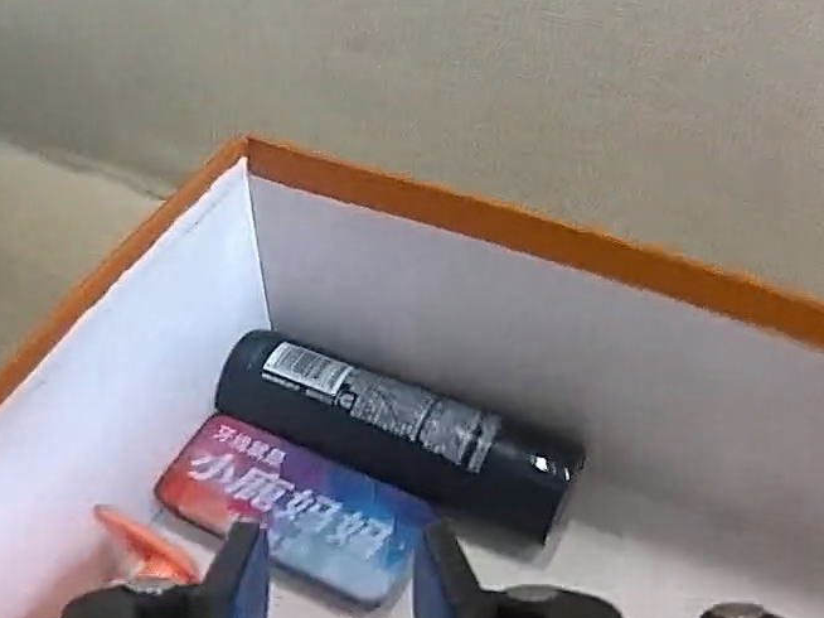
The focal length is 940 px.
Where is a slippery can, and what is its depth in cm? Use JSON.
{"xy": [400, 440], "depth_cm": 31.6}
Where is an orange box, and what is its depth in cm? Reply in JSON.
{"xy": [677, 264], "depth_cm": 24.9}
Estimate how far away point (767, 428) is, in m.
0.269
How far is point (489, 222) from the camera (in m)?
0.274
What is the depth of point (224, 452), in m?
0.331
